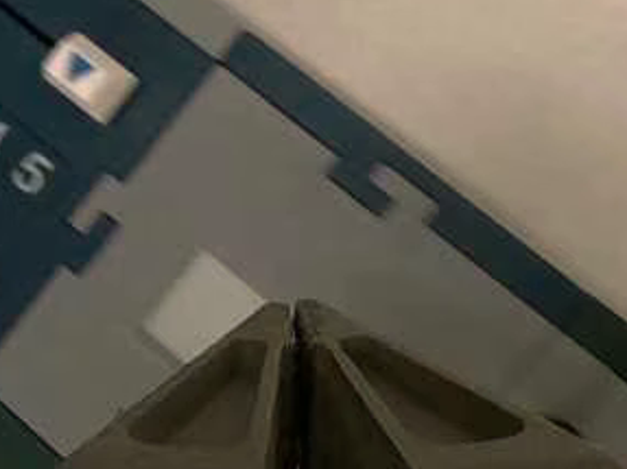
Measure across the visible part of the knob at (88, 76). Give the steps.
Actual span ≈ 2.0 cm
Edges: (54, 49), (122, 103)
Apparent span = sqrt((122 - 54)^2 + (103 - 49)^2) = 87 px
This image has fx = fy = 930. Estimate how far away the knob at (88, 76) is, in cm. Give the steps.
Distance = focal length * actual span / apparent span = 930 * 2.0 / 87 = 21.4 cm
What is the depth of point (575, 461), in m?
0.082
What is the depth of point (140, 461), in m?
0.085
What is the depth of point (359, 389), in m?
0.101
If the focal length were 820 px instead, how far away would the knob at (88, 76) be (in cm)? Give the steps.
Distance = focal length * actual span / apparent span = 820 * 2.0 / 87 = 18.9 cm
